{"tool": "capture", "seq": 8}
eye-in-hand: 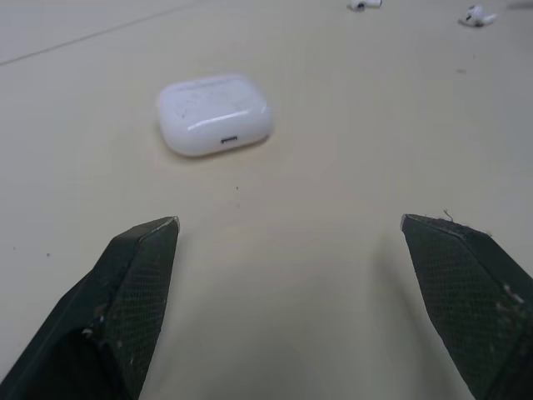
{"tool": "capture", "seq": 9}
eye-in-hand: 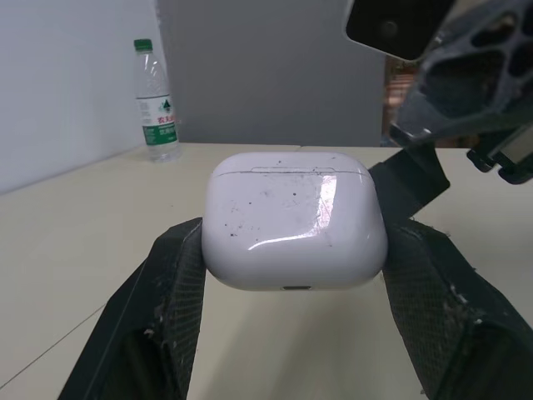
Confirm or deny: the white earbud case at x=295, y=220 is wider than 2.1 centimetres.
Yes
